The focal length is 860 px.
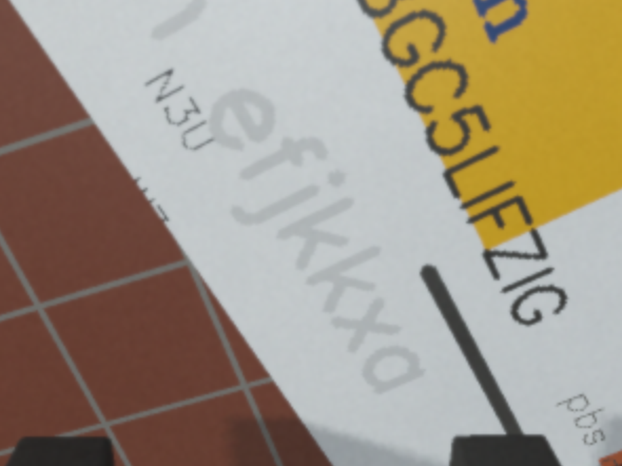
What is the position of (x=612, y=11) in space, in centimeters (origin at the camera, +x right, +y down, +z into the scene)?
(2.6, -1.9, 7.7)

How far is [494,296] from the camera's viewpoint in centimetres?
9.1

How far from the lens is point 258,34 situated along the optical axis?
77mm

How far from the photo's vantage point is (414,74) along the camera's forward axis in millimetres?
79

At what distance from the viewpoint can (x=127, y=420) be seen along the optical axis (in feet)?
0.319

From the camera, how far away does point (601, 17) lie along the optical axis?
7.7cm

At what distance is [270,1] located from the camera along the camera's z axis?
75 mm

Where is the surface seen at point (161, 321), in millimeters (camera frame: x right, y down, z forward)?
(-16, 9, 91)

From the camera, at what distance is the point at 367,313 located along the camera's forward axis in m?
0.091

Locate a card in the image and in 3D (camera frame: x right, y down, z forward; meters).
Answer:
(437, 159), at (0.012, -0.007, 0.083)

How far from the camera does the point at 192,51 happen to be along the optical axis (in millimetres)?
77
